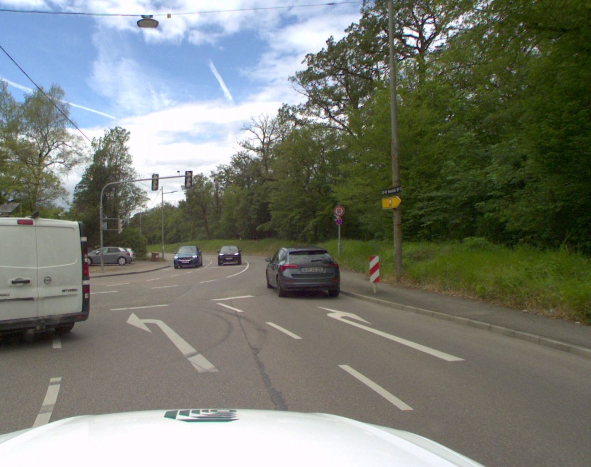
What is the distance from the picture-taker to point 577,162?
1366 cm

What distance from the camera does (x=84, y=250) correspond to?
21.1 ft

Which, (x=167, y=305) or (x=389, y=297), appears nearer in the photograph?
(x=167, y=305)

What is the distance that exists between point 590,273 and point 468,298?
2.47m

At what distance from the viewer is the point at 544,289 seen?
31.6ft

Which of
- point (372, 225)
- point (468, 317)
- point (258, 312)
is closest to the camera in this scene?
point (468, 317)

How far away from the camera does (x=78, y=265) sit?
627 cm

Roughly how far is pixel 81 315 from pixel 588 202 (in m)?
18.4

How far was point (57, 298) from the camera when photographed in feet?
19.6

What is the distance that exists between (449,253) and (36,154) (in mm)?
35752

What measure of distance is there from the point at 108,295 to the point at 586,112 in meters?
13.9

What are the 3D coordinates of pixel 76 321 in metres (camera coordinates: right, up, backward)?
(-3.34, -1.33, -6.12)

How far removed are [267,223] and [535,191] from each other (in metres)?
49.2

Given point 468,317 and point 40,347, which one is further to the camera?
point 468,317

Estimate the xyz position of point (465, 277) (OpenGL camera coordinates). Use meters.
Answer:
(3.98, -1.10, -12.22)

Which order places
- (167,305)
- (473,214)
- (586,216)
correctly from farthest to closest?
(473,214)
(586,216)
(167,305)

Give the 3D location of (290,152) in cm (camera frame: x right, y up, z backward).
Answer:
(-102, 796, -4548)

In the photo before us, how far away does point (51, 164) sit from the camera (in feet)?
123

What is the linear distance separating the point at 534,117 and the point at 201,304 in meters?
10.4

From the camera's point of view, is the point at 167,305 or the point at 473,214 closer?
the point at 167,305

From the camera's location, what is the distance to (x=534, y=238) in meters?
16.6

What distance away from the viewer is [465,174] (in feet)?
68.7

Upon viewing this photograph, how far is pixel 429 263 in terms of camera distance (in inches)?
563
